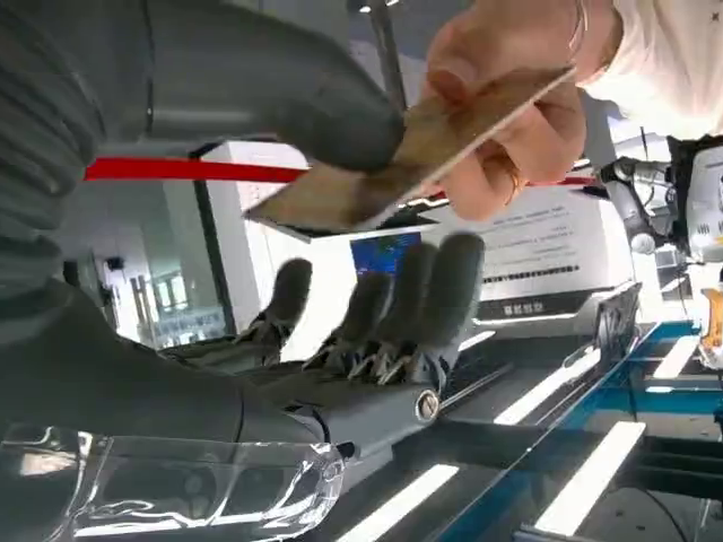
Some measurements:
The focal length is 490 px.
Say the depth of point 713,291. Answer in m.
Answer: 1.504 m
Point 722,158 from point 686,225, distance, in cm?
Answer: 24.1 cm
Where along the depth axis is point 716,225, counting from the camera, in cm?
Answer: 149.0 cm
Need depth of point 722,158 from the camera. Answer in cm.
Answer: 142.9 cm
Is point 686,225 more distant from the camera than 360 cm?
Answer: no
